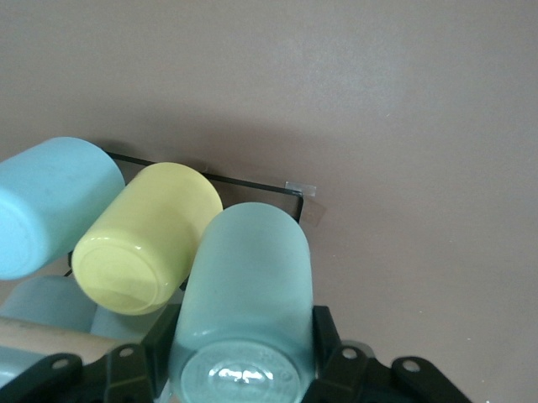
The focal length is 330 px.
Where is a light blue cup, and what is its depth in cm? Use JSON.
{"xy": [244, 348], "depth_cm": 11.4}
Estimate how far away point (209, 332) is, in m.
0.12
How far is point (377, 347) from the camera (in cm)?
37.8
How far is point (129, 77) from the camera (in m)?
0.29
